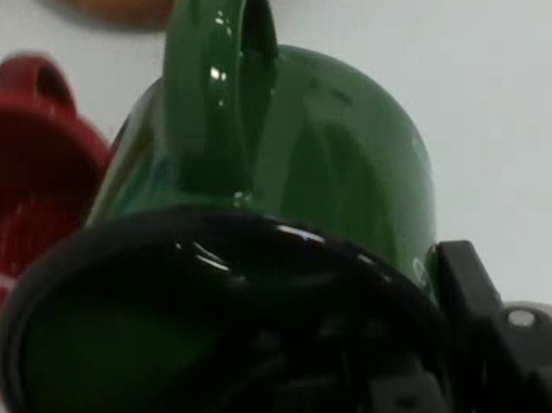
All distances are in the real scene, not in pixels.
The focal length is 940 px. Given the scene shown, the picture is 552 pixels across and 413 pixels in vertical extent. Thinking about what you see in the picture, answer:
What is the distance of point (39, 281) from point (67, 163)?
0.195 metres

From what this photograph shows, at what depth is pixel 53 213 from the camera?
37.7cm

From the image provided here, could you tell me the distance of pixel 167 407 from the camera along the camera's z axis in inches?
5.28

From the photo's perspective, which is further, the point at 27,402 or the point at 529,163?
the point at 529,163

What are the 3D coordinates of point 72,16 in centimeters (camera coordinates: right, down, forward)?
(-8.7, -8.1, 40.1)

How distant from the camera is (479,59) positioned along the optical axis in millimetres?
377

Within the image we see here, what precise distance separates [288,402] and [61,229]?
247 millimetres

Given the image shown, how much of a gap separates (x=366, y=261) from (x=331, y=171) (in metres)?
0.022

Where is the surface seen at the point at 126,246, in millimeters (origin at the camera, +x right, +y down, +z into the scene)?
(-23, 6, 147)

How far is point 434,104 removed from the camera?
37.4cm

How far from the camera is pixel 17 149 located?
1.101ft

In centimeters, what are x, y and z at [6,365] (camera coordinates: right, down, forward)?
(-4.7, 2.8, 16.6)

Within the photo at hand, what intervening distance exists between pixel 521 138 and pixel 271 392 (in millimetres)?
249

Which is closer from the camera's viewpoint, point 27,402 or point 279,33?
point 27,402

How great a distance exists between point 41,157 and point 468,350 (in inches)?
8.62

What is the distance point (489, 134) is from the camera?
1.209 ft

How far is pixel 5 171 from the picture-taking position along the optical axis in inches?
13.81

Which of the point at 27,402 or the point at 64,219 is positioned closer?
the point at 27,402

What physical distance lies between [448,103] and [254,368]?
0.248 m

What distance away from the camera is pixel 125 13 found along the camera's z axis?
390 millimetres

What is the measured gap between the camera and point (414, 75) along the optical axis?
14.88 inches
